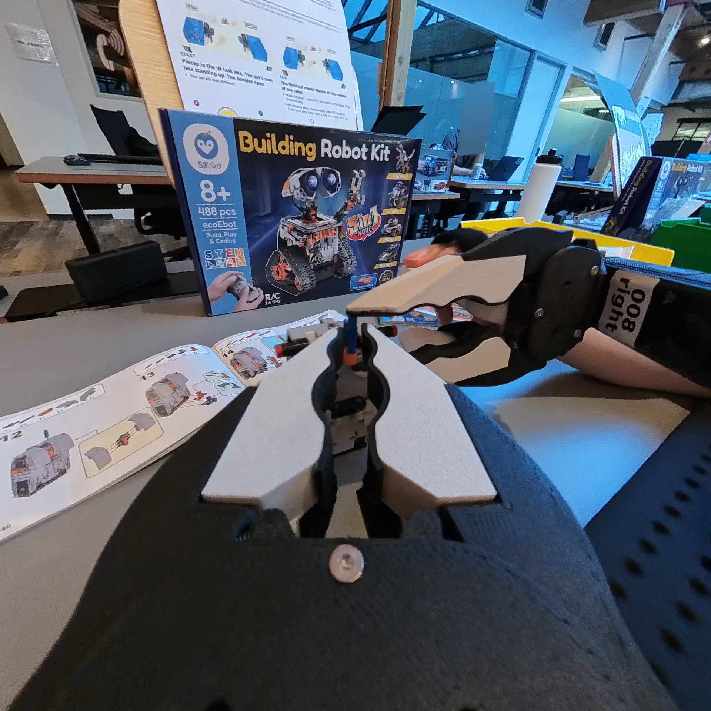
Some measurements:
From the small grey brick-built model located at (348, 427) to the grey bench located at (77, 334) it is 36.5 centimeters.
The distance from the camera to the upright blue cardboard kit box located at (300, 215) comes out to 39.6 centimeters.
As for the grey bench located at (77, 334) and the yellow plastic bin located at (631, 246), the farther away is the yellow plastic bin.
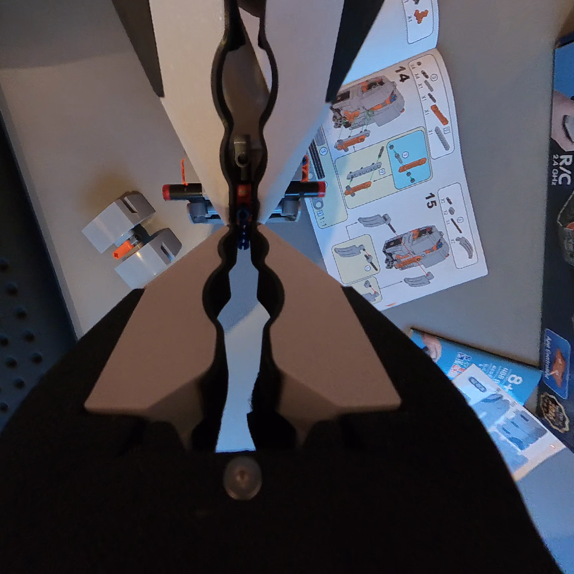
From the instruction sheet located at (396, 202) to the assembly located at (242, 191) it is 16.8 centimeters.
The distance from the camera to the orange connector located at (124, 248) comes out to 24.9 centimeters.
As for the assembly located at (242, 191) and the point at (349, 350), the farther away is the assembly located at (242, 191).
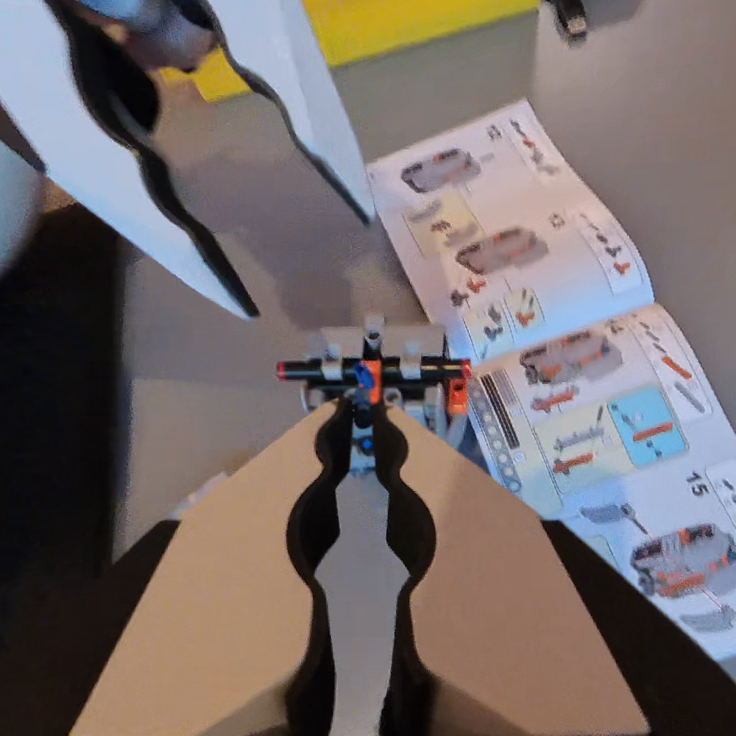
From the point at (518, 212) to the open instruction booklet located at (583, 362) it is 11.3 centimeters.
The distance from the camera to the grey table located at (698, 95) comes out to 41.9 centimeters.
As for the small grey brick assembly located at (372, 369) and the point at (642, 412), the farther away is the point at (642, 412).
